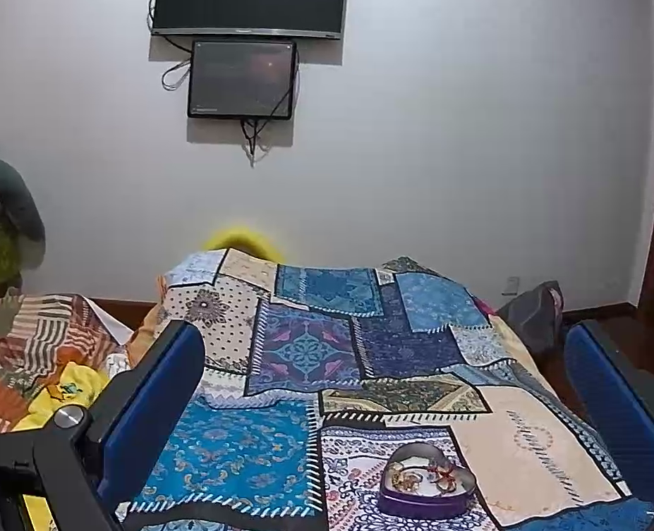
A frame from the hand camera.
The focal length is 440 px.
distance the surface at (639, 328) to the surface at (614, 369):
2391 millimeters
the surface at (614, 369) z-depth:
83 millimeters
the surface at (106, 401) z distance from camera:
87 millimeters
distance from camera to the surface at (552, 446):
475 millimeters
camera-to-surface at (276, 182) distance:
1650 millimeters
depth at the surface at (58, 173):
1537 millimeters
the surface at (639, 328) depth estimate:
1856 millimeters
